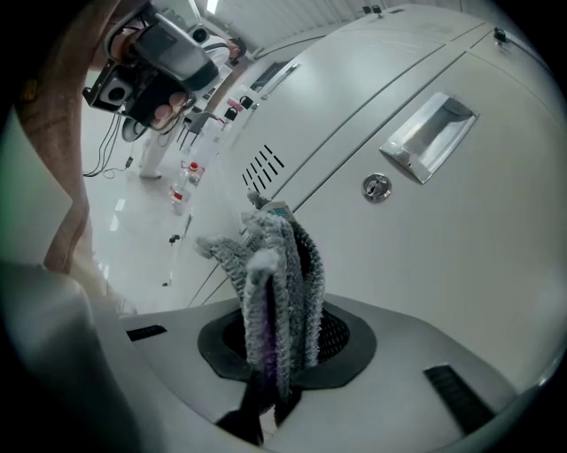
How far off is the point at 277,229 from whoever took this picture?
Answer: Approximately 2.7 inches
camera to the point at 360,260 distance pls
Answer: Approximately 3.3 inches
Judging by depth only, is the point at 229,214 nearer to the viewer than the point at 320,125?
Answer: No
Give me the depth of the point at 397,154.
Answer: Approximately 3.0 inches
